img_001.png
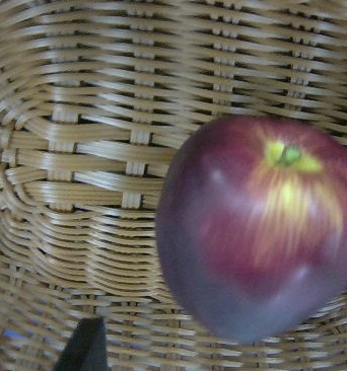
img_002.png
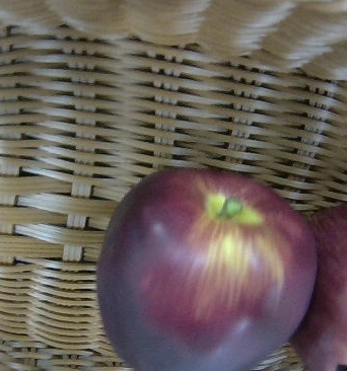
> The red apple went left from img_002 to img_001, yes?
no
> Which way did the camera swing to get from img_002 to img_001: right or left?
left
